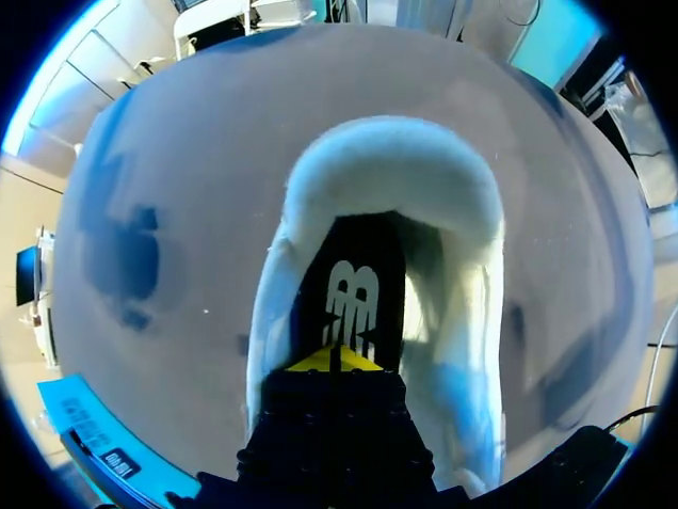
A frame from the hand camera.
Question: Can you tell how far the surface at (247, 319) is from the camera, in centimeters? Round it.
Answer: Approx. 15cm.

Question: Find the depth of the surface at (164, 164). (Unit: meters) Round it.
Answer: Approx. 0.18m.

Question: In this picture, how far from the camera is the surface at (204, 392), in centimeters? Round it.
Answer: Approx. 14cm.

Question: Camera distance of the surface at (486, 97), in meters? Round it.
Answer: Approx. 0.16m.

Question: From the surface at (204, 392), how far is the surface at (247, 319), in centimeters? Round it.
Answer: Approx. 9cm.

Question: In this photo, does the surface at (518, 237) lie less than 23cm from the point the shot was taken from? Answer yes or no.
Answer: Yes.

